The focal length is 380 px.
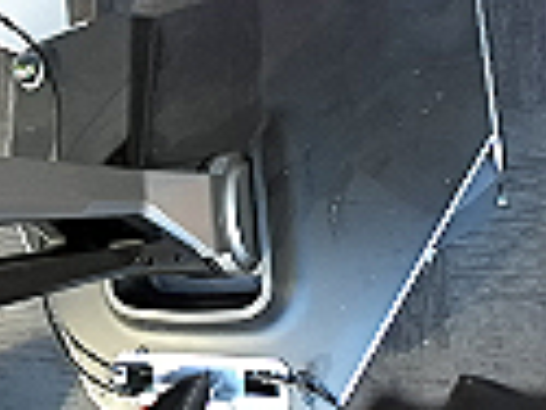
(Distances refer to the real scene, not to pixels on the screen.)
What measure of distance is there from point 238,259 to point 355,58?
249 mm

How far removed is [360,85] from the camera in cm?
41.0

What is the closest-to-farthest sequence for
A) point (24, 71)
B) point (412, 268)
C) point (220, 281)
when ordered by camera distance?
point (412, 268) → point (220, 281) → point (24, 71)

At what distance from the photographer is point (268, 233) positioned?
393 millimetres

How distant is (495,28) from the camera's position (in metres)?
0.616

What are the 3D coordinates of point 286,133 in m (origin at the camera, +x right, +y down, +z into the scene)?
(0.015, -0.081, 0.430)

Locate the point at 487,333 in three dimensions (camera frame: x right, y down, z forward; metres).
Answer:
(0.355, 0.214, 0.635)

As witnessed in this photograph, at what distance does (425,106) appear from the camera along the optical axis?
15.20 inches

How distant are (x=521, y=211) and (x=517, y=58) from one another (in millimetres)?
242

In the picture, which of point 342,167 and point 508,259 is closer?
point 342,167

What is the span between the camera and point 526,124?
60.8 cm

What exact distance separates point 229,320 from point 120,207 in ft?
0.671

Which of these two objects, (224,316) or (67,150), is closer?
(224,316)

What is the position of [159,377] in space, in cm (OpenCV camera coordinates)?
(-13.7, 20.8, 45.3)

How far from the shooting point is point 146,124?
52.5 cm

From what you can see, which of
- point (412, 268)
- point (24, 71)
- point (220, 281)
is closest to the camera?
point (412, 268)

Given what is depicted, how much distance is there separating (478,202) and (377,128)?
12.6cm

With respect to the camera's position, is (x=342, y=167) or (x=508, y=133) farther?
(x=508, y=133)

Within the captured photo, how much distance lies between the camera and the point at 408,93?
15.46 inches

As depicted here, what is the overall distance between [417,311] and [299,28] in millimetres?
506

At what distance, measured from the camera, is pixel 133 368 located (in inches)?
18.27

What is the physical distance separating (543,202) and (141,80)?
0.632 m

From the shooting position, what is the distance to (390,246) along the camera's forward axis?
382 mm
